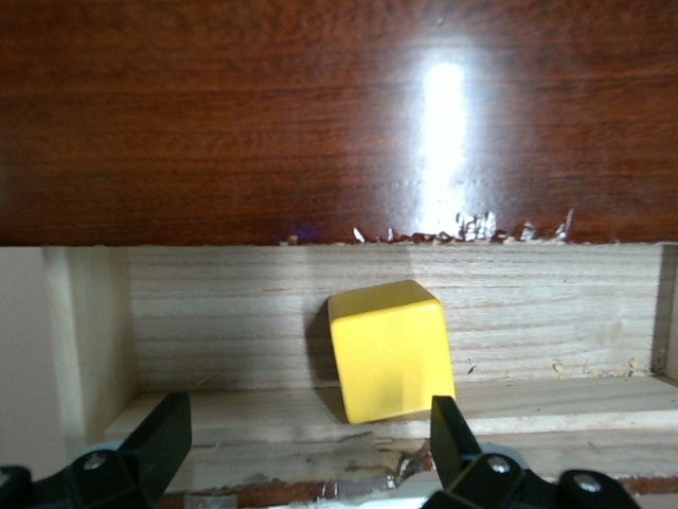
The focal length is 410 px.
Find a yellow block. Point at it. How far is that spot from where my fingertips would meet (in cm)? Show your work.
Where the fingertips would meet: pixel (314, 405), depth ~ 16.4 cm
Yellow block: pixel (387, 328), depth ~ 18.0 cm
Forward = object depth - fingertip depth = 18.0 - 16.4 = 1.6 cm
Right of the fingertips ~ 3.1 cm
Down from the fingertips ~ -2.8 cm
Distance = sqrt(forward**2 + right**2 + down**2) = sqrt(1.6**2 + 3.1**2 + (-2.8)**2) = 4.5 cm
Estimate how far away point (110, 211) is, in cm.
12.8
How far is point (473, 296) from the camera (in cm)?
22.8
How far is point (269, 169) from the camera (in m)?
0.13
